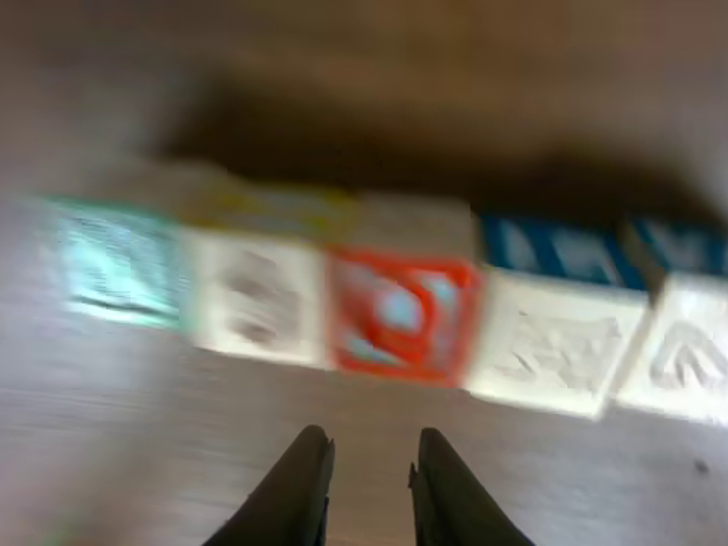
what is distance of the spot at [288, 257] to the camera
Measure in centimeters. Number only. 10.0
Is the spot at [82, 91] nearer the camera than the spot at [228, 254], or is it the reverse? spot at [228, 254]
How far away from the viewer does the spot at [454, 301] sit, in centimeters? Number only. 9.9
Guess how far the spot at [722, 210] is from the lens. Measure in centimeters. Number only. 11.0
